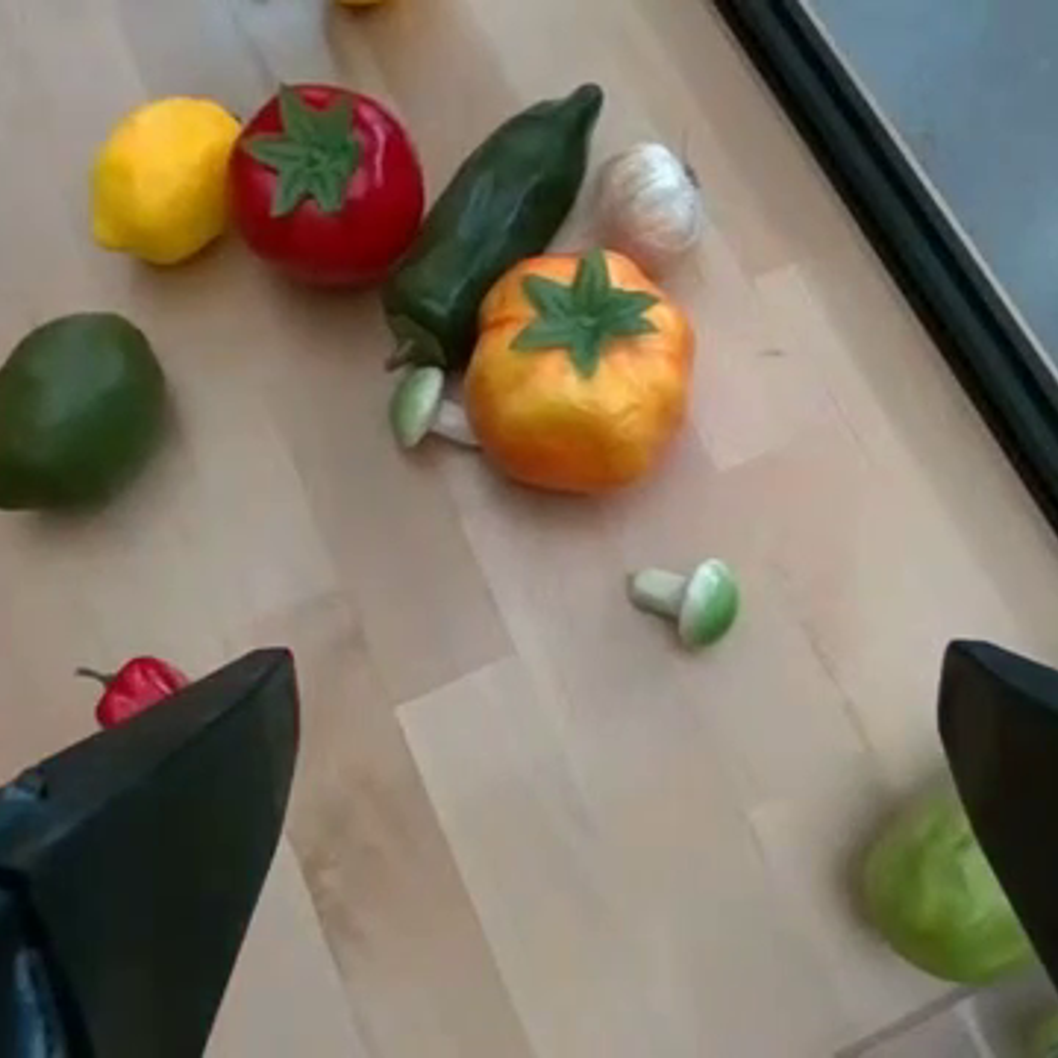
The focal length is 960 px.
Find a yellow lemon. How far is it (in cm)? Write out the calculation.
Pixel: (160, 171)
Edges: (149, 259), (174, 97)
Size in the image = √((174 − 149)² + (259 − 97)²) = 164 px
True size ≈ 6.1 cm
Distance from the camera = focal length × true size ÷ size in the image = 960 × 6.1 ÷ 164 = 35.7 cm
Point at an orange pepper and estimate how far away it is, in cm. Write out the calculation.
Pixel: (577, 383)
Edges: (556, 490), (604, 251)
Size in the image = √((604 − 556)² + (490 − 251)²) = 244 px
True size ≈ 7.9 cm
Distance from the camera = focal length × true size ÷ size in the image = 960 × 7.9 ÷ 244 = 31.1 cm
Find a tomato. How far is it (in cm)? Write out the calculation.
Pixel: (324, 171)
Edges: (327, 86), (327, 283)
Size in the image = 283 − 86 = 197 px
True size ≈ 6.8 cm
Distance from the camera = focal length × true size ÷ size in the image = 960 × 6.8 ÷ 197 = 33.1 cm
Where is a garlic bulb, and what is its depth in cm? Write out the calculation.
Pixel: (650, 210)
Edges: (634, 149), (664, 269)
Size in the image = √((664 − 634)² + (269 − 149)²) = 124 px
True size ≈ 4.4 cm
Distance from the camera = focal length × true size ÷ size in the image = 960 × 4.4 ÷ 124 = 34.1 cm
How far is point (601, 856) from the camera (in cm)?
31.8
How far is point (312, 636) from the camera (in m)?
0.341
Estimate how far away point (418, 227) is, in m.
0.357
